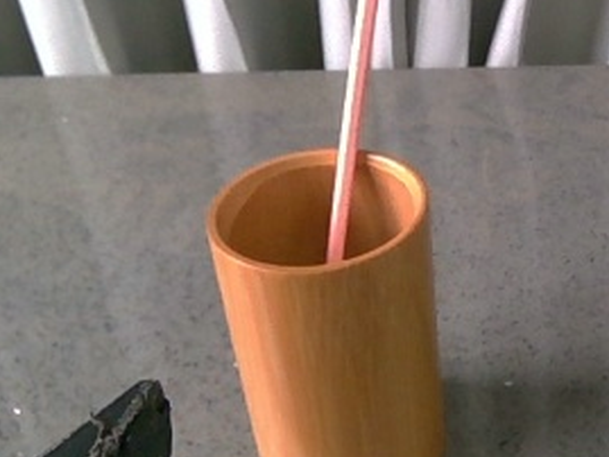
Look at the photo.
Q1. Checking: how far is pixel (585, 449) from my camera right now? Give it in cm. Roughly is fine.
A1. 38 centimeters

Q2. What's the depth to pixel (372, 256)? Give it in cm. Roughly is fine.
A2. 30 centimeters

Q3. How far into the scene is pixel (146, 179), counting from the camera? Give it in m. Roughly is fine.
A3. 0.62 meters

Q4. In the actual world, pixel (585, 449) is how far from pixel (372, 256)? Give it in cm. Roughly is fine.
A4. 15 centimeters

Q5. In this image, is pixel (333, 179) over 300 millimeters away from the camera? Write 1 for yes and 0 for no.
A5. 1

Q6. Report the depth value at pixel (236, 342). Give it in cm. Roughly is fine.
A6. 34 centimeters

